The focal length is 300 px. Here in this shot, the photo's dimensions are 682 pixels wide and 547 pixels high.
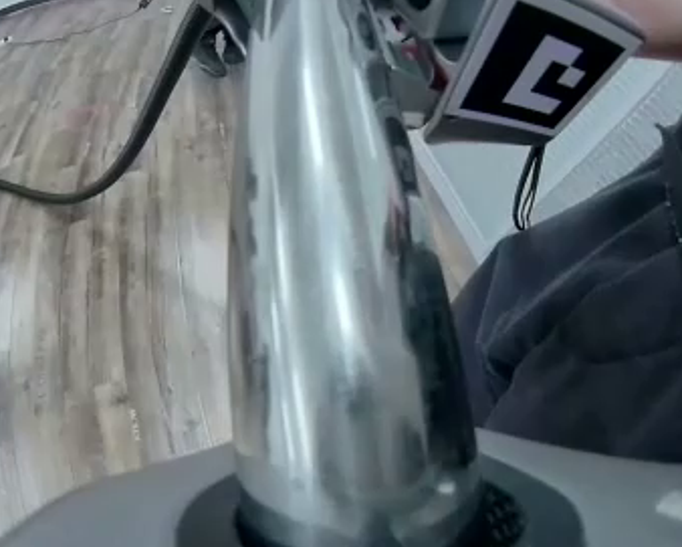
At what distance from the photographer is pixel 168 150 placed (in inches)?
44.65

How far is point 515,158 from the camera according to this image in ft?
2.989

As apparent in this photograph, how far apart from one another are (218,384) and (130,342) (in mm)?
292

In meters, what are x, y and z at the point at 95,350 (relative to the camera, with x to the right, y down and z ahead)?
(-0.709, 0.218, 0.746)

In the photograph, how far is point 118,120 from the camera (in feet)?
3.790

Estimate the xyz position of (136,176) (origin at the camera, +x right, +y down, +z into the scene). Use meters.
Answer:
(-0.794, -0.372, 1.042)

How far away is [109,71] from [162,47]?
0.375m

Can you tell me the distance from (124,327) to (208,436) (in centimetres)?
40.0

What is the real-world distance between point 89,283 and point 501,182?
143.0 cm

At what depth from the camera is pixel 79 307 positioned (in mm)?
786

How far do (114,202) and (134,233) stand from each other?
0.177 metres

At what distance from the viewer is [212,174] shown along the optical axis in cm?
112.1

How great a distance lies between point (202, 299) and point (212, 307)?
42 mm

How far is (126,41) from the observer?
1.474 metres

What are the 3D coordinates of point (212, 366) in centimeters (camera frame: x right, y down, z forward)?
(-36.2, 26.0, 81.1)

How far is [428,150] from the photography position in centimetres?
133.2

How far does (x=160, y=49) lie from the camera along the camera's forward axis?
147.8cm

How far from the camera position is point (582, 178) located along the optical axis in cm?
70.5
